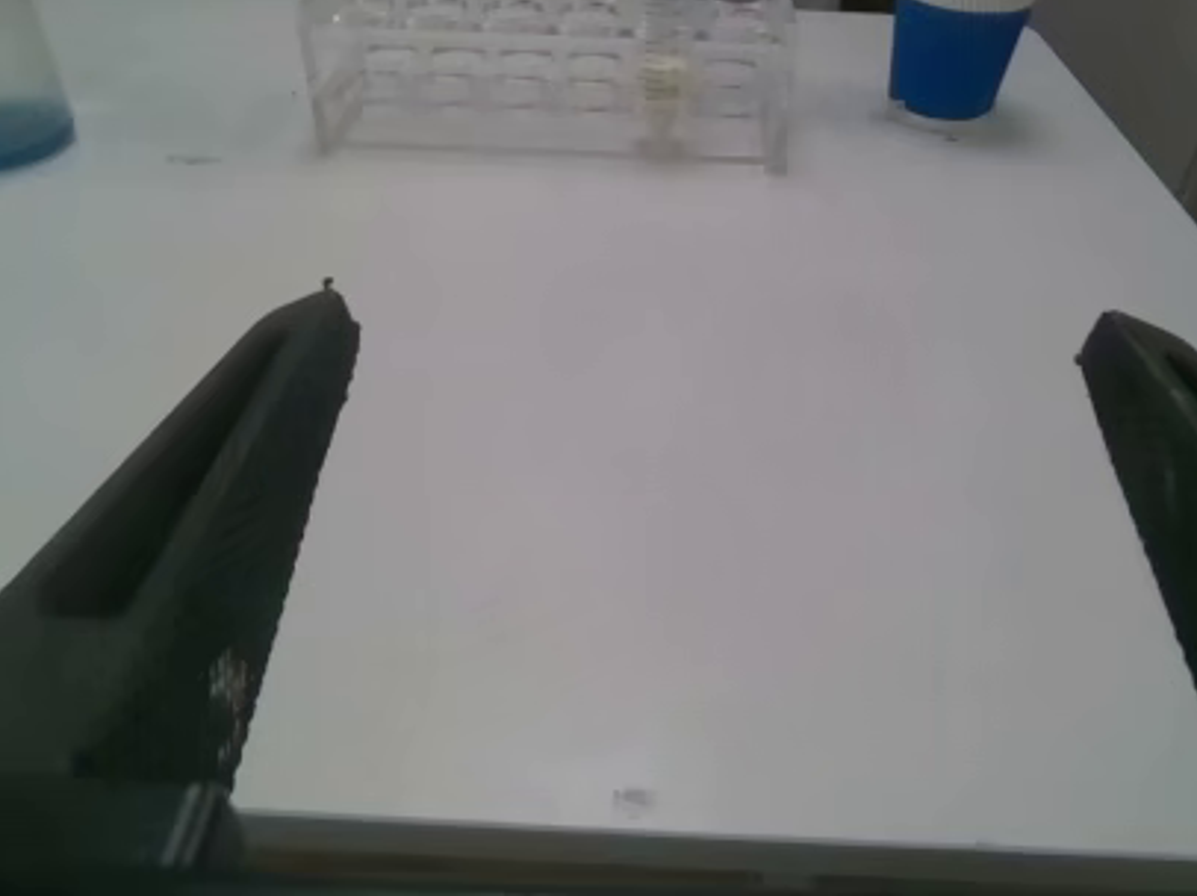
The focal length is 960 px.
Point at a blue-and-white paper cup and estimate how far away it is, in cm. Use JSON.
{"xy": [962, 1], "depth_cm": 47.8}
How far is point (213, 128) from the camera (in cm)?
50.4
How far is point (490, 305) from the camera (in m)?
0.391
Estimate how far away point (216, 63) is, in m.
0.567
